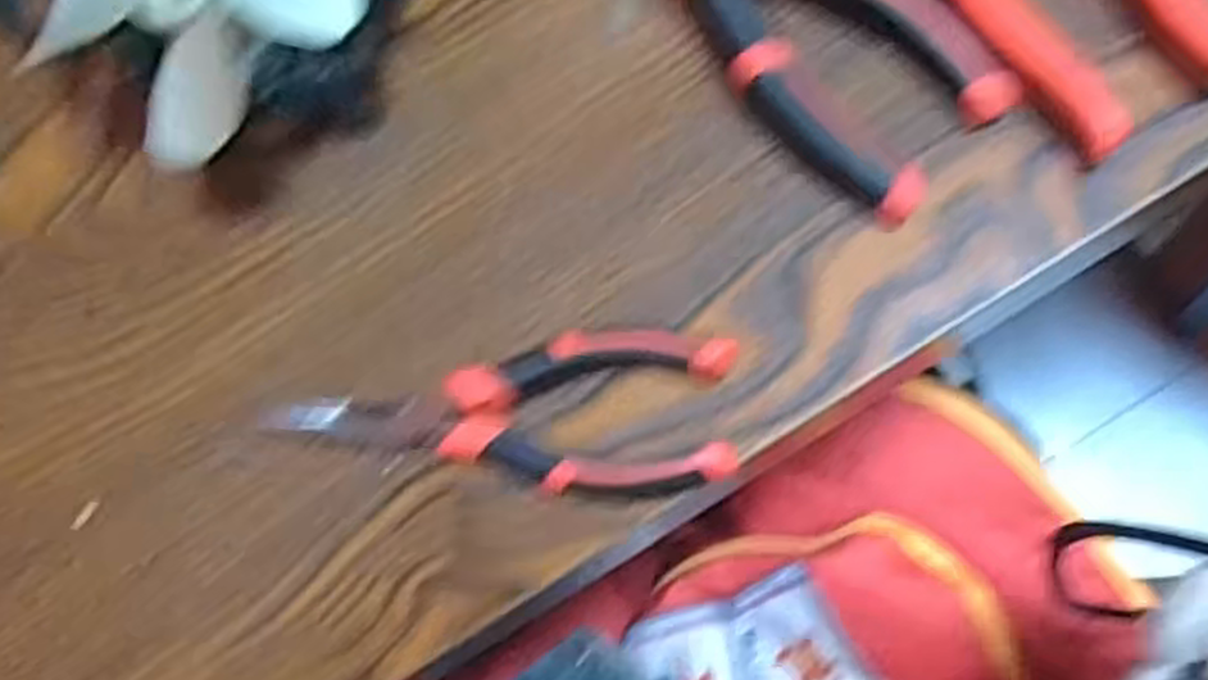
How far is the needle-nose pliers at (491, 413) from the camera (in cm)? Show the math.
Edges: (266, 428), (737, 347)
Actual size parallel to the image plane ~ 15.7 cm
Size in the image = sqrt((737 - 266)**2 + (428 - 347)**2) = 478 px
Focal length ~ 1030 px
Depth = focal length * actual size / size in the image = 1030 * 15.7 / 478 = 33.8 cm
